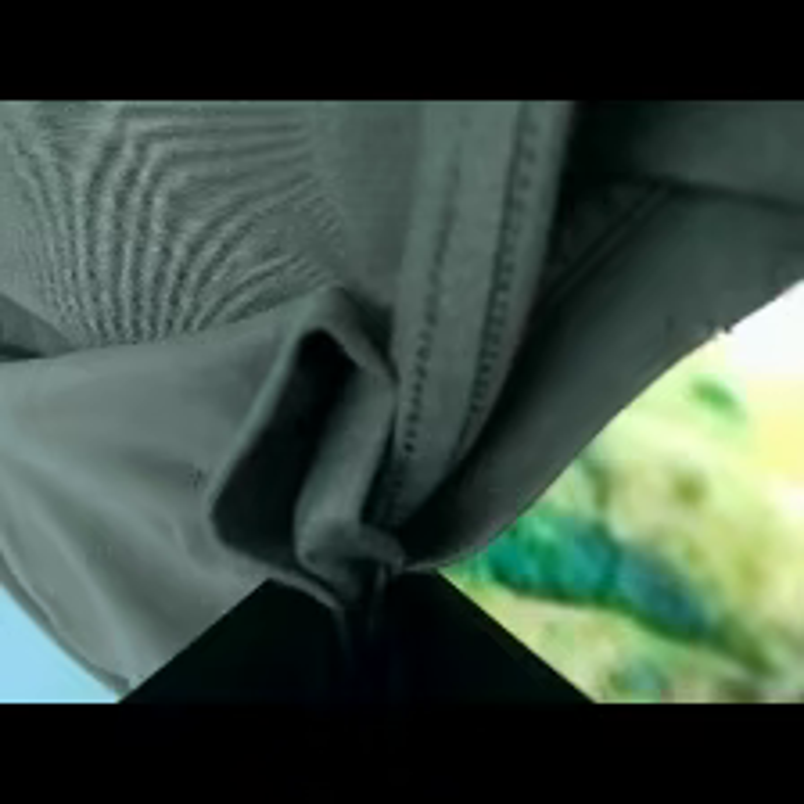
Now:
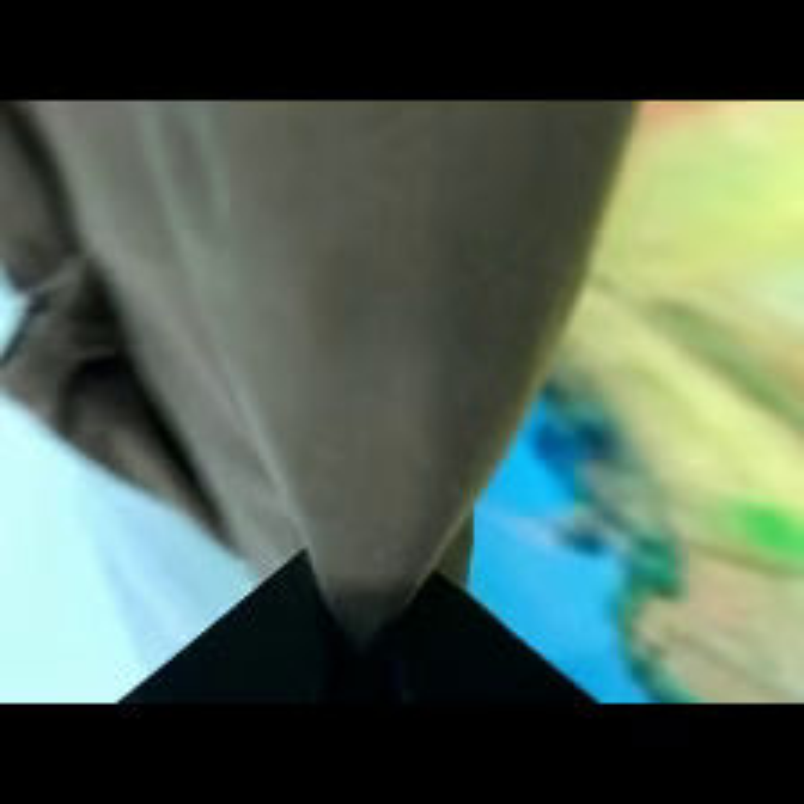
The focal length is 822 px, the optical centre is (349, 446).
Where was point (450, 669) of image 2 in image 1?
on the gripper
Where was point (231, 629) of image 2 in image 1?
on the gripper
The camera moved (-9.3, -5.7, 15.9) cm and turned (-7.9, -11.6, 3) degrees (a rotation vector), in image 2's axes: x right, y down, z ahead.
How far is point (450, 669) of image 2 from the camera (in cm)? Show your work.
Match in image 1: it moves with the camera, so can't triangulate
Estimated depth ≈ 13.0 cm
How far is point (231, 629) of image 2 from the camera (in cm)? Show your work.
Match in image 1: it moves with the camera, so can't triangulate
Estimated depth ≈ 14.2 cm
